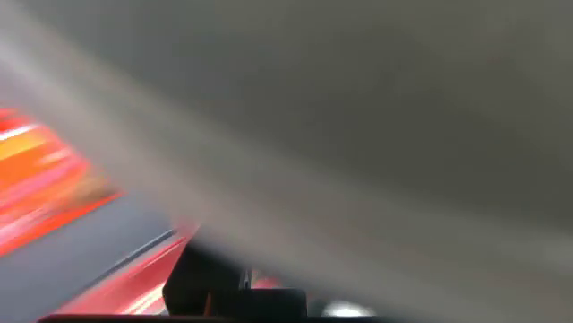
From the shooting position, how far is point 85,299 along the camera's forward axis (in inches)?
9.75

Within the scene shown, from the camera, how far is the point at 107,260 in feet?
0.874

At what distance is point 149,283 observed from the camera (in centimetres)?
28.2

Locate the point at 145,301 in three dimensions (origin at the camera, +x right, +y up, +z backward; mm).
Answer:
(-136, -132, -282)

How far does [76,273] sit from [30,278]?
0.035 m

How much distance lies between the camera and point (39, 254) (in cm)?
26.2

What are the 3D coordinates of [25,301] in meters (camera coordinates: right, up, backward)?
(-0.215, -0.113, -0.240)

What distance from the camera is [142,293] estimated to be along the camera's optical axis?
281 mm

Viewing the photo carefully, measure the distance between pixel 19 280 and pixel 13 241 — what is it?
37 mm

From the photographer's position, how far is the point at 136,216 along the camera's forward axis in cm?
29.3

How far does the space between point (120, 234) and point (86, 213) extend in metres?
0.044

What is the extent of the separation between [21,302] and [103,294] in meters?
0.059

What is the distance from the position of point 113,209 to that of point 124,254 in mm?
50

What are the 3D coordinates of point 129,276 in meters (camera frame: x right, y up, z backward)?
(-0.142, -0.101, -0.264)

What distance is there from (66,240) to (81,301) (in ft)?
0.199

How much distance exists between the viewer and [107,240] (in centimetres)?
27.7

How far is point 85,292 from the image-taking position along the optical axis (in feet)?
0.819

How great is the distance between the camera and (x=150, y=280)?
11.03 inches
